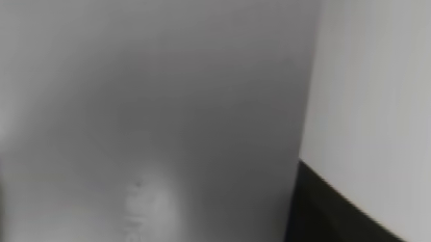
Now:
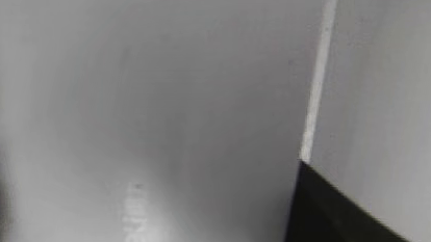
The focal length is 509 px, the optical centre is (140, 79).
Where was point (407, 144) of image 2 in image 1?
out of view
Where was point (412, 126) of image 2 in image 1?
out of view
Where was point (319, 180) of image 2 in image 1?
on the gripper
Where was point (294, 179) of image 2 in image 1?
on the gripper
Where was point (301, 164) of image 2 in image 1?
on the gripper
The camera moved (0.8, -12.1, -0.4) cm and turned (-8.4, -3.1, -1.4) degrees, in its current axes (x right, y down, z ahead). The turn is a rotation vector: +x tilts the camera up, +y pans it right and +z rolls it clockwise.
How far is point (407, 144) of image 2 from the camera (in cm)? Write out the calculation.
Same point in image 1: out of view, so can't triangulate
Depth ~ 15.1 cm
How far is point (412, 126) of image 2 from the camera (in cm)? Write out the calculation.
Same point in image 1: out of view, so can't triangulate
Depth ~ 14.7 cm
